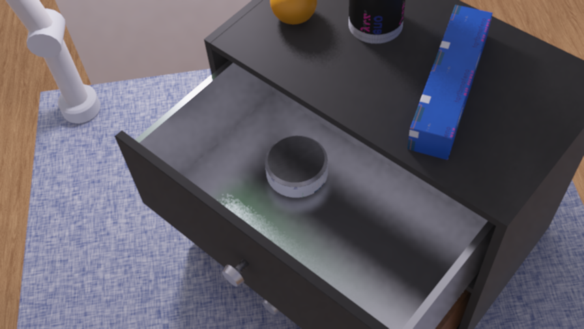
For the can near 296,166 and the box near 449,83, how much farther from the camera is the first (cm)? roughly 15.0 centimetres
Which one is closer to the lens, the surface at 211,173 or the surface at 504,62, in this image? the surface at 504,62
What's the range from the camera to the surface at 468,266 (cm)? roughly 78.5 centimetres
